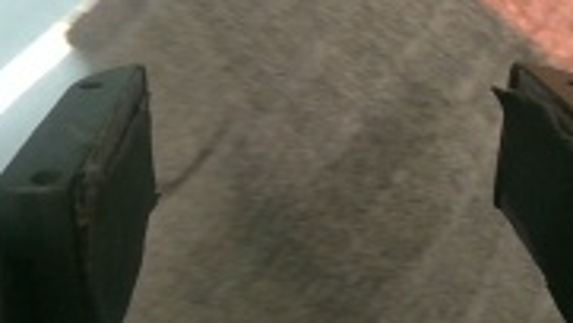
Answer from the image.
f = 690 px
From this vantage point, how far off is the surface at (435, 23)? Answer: About 15.0 cm
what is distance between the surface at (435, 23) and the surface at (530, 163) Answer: About 5.9 cm
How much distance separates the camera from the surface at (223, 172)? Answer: About 14.8 cm
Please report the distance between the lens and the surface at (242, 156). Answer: About 14.7 cm
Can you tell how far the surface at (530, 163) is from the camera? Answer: About 9.9 cm
